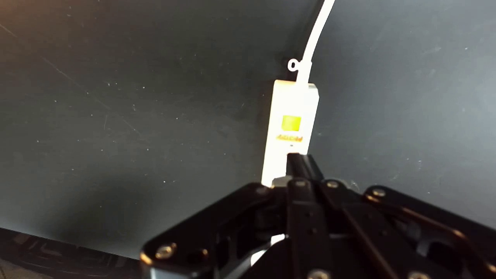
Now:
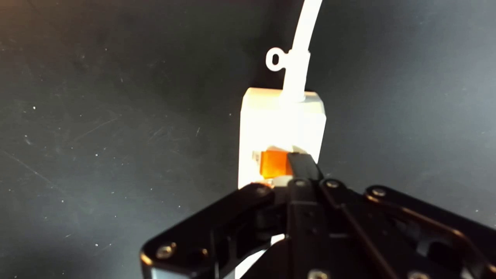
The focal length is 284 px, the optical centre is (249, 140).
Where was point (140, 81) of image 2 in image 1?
[212, 74]
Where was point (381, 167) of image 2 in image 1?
[352, 130]
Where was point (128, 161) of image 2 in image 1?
[196, 122]
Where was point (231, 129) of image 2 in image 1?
[263, 104]
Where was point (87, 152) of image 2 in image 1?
[171, 116]
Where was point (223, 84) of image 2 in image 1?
[261, 77]
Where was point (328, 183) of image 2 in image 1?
on the gripper
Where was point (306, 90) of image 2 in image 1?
[309, 82]
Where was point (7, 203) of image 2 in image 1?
[109, 150]
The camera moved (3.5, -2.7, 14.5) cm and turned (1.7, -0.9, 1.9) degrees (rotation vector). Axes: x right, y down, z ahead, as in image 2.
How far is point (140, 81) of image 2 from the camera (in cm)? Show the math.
Match in image 1: (212, 74)
Lens distortion: small
Corrected for the turn = (212, 74) rotated by (-1.7, 0.9, -1.9) degrees = (215, 84)
Parallax in x = 215 - 140 = 75 px
Pixels from centre = 215 - 249 = -34 px
Depth = (focal length * move right - pixels from centre * move ahead) / parallax = (284 * 3.5 - (-34) * 14.5) / 75 = (994 - (-493)) / 75 = 1487 / 75 = 19.8 cm
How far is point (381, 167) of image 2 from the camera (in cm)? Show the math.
Match in image 1: (352, 130)
Lens distortion: small
Corrected for the turn = (352, 130) rotated by (-1.7, 0.9, -1.9) degrees = (357, 135)
Parallax in y = 135 - 167 = -32 px
Pixels from centre = 135 - 140 = -5 px
Depth = (focal length * move down - pixels from centre * move ahead) / parallax = (284 * (-2.7) - (-5) * 14.5) / (-32) = (-766.8 - (-72.5)) / (-32) = -694.3 / (-32) = 21.7 cm
